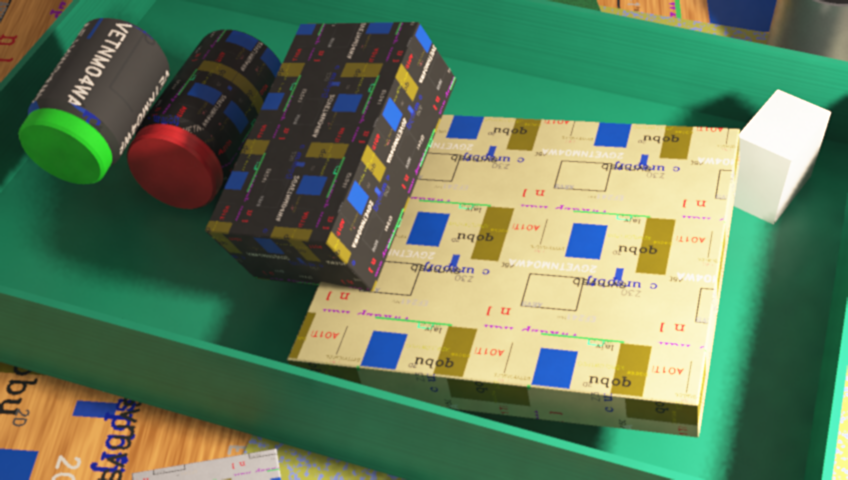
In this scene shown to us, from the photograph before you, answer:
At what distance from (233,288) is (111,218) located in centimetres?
11.5

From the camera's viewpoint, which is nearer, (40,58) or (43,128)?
(43,128)

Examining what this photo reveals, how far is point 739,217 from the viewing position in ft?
3.088

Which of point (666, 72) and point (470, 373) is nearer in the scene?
point (470, 373)

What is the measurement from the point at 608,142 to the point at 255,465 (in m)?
0.332

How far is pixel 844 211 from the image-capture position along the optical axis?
0.947 meters

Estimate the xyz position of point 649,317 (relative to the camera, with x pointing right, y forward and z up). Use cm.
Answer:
(13.3, 76.5, -4.6)

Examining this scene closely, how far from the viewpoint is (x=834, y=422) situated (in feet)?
2.386

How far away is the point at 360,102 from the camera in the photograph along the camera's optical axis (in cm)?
82.1

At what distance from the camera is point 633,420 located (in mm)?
742

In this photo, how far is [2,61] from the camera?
3.487 ft

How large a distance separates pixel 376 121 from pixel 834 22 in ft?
1.281

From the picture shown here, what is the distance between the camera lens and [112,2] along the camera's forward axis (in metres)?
1.044

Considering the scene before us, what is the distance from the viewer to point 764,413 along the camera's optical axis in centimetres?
82.0

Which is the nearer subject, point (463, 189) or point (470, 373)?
point (470, 373)

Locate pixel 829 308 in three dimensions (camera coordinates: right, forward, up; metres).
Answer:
(0.275, 0.882, -0.047)

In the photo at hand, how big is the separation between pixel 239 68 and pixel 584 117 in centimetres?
27.1
